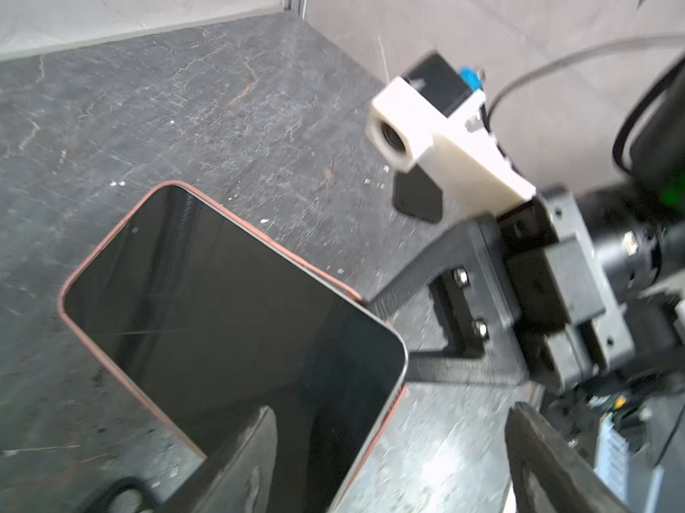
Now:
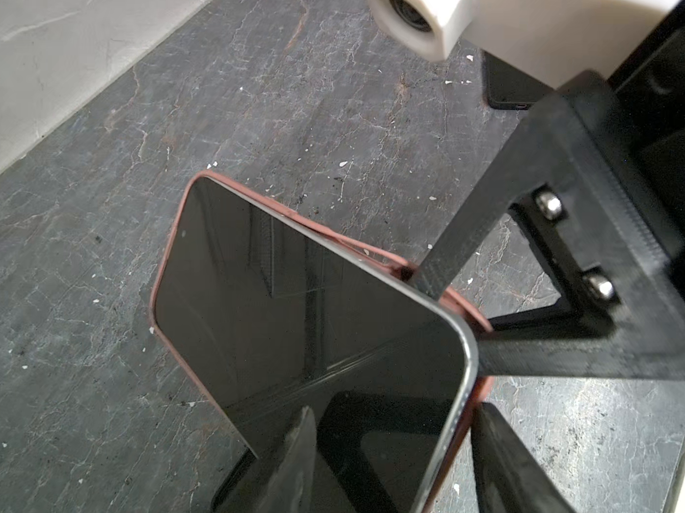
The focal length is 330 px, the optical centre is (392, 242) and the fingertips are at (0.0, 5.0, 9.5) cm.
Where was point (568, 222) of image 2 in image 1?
[469, 289]
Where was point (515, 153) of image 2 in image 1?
[448, 243]
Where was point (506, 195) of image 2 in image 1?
[439, 267]
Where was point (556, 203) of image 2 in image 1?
[465, 277]
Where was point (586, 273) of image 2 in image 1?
[474, 320]
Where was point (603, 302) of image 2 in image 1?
[480, 339]
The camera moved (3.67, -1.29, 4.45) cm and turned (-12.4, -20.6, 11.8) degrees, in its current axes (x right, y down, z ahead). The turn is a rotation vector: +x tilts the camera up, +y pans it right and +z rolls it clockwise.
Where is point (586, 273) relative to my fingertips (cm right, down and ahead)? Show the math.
Same point in image 1: (474, 320)
Lens distortion: small, but non-square pixels can throw off triangulation
Estimated depth ≈ 7.8 cm
Right of the camera = (x - centre x) * depth / focal length = (586 - 392) * 7.8 / 330 = 4.6 cm
Down from the camera = (y - centre y) * depth / focal length = (273 - 242) * 7.8 / 330 = 0.7 cm
Offset = (right, down, depth) - fingertips = (4.6, 0.7, 7.8) - (0.0, 5.0, 9.5) = (4.6, -4.3, -1.7) cm
Between the fingers? no
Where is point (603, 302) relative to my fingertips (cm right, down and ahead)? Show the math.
Same point in image 1: (480, 339)
Lens distortion: small, but non-square pixels can throw off triangulation
Estimated depth ≈ 7.7 cm
Right of the camera = (x - centre x) * depth / focal length = (603 - 392) * 7.7 / 330 = 4.9 cm
Down from the camera = (y - centre y) * depth / focal length = (302 - 242) * 7.7 / 330 = 1.4 cm
Offset = (right, down, depth) - fingertips = (4.9, 1.4, 7.7) - (0.0, 5.0, 9.5) = (4.9, -3.6, -1.8) cm
Between the fingers? no
